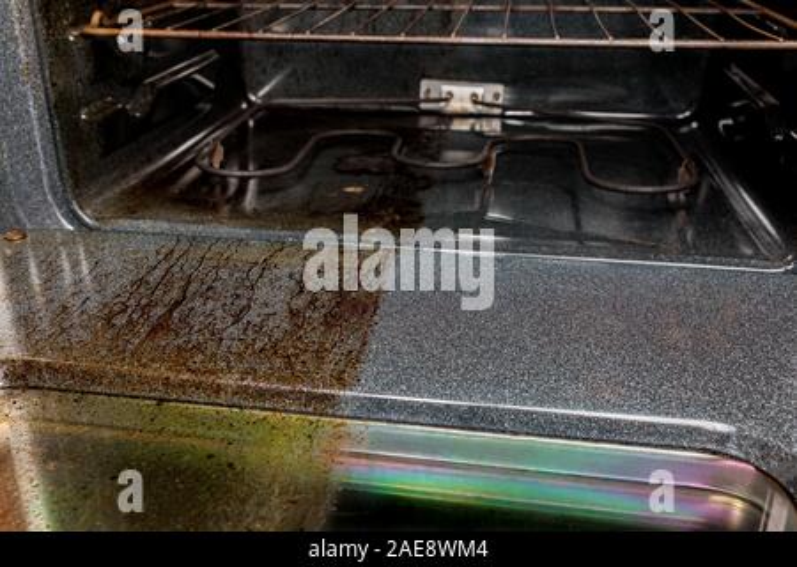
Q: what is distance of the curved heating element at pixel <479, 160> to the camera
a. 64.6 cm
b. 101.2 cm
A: b
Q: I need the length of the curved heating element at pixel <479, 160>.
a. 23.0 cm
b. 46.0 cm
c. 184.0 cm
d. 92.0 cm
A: b
